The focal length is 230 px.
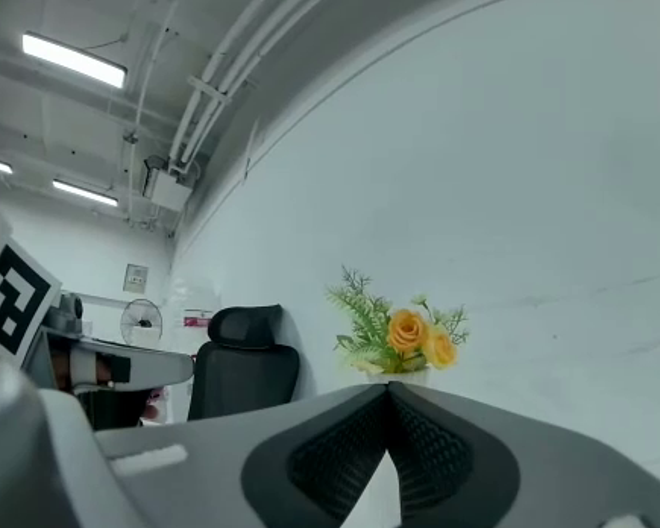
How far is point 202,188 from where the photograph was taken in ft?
11.11

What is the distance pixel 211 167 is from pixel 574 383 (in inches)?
152.75

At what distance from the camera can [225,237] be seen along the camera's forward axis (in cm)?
169.1

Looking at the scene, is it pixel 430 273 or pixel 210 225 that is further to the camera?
pixel 210 225

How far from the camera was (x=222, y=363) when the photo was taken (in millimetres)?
863

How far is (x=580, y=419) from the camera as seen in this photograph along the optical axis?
0.565 feet

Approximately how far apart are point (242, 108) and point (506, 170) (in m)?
3.17

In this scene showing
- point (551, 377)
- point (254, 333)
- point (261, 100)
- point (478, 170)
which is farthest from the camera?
point (261, 100)

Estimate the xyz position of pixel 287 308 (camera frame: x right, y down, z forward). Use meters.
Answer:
(-0.155, 0.159, 0.835)

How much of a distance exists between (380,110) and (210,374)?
118.1 centimetres

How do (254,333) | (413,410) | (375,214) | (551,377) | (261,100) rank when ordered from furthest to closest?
(261,100)
(254,333)
(375,214)
(551,377)
(413,410)

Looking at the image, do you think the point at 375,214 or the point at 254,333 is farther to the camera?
the point at 254,333

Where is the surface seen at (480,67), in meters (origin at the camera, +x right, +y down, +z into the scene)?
(0.387, -0.581, 0.449)

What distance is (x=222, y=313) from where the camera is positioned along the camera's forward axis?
929mm

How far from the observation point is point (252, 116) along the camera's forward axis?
215.2 cm

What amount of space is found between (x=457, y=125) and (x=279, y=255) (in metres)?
0.78

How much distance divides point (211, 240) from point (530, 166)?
7.350ft

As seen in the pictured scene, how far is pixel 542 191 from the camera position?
29.9 centimetres

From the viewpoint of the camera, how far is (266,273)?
1.02 m

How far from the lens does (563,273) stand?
0.25 m

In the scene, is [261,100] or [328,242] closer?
[328,242]

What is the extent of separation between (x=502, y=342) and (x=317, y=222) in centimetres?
66.5

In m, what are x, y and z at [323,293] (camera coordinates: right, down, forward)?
(-0.020, 0.089, 0.698)
